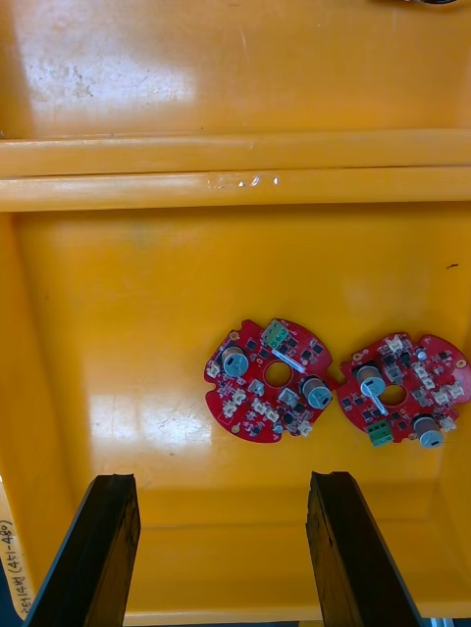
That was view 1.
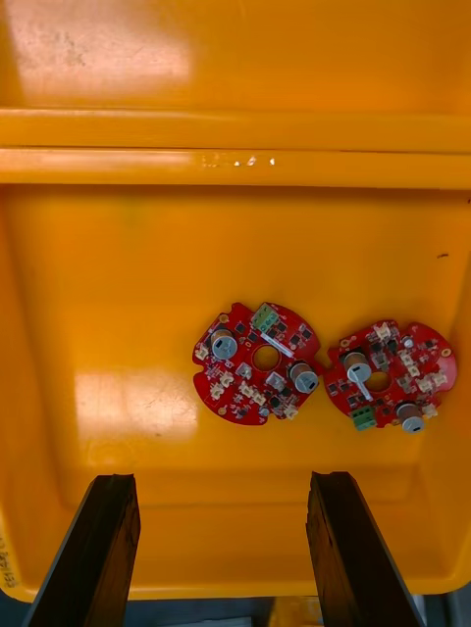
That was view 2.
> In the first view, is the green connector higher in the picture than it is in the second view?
No.
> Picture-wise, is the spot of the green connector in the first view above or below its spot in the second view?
Below.
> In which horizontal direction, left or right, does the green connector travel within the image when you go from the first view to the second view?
Left.
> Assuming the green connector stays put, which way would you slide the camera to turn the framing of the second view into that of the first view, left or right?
Left.
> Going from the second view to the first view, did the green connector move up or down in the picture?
Down.
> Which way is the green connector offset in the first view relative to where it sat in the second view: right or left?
Right.
